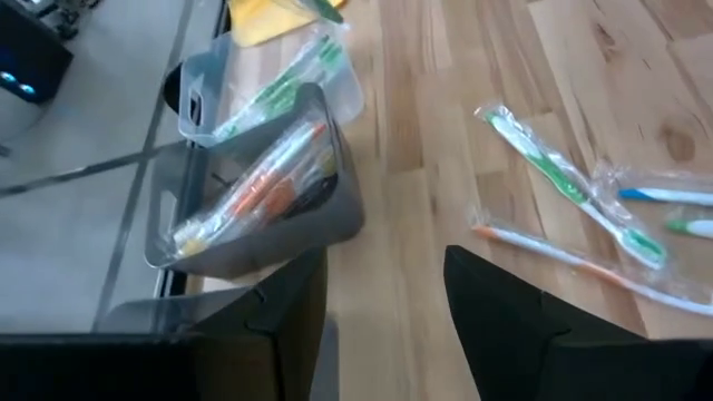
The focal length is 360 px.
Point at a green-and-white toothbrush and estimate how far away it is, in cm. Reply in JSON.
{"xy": [642, 246], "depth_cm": 26.0}
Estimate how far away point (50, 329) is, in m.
1.711
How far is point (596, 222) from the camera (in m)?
0.278
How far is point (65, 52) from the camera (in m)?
2.934
